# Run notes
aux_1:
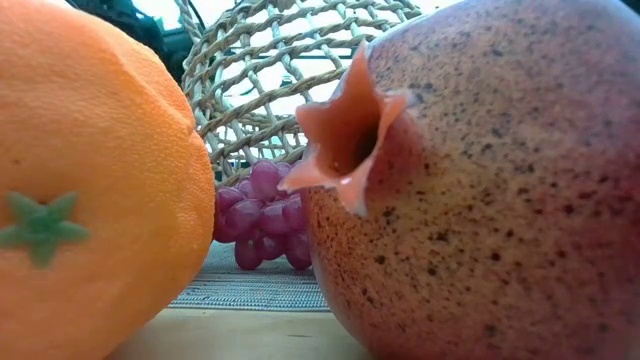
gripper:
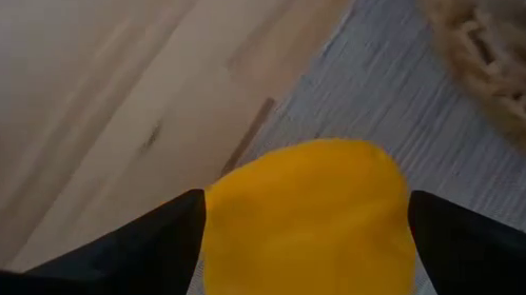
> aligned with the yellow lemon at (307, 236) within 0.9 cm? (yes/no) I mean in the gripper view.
no
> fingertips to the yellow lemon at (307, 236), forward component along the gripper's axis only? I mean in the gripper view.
approx. 1.9 cm
